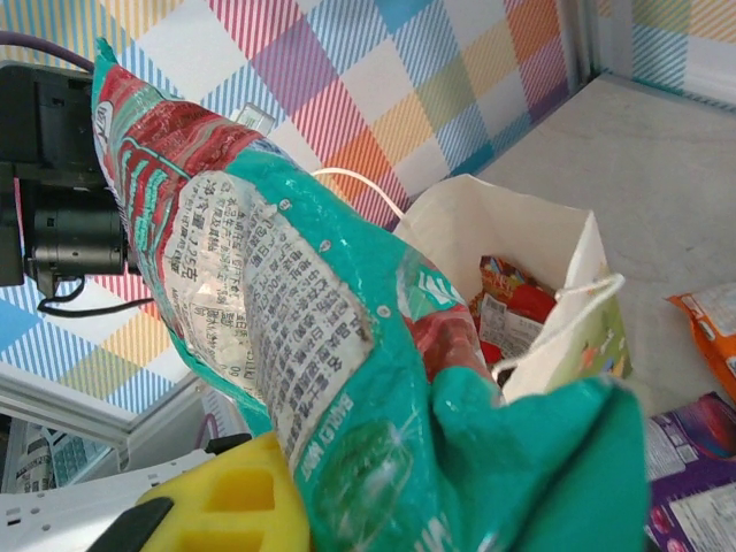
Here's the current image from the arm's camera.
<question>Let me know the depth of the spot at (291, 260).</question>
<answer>0.067 meters</answer>
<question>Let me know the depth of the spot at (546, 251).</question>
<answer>0.373 meters</answer>
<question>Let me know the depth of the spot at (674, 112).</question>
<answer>0.631 meters</answer>
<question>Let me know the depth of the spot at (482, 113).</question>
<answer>0.750 meters</answer>
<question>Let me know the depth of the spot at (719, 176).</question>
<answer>0.549 meters</answer>
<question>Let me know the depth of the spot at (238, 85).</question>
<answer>0.555 meters</answer>
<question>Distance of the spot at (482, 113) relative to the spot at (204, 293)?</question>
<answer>0.758 meters</answer>
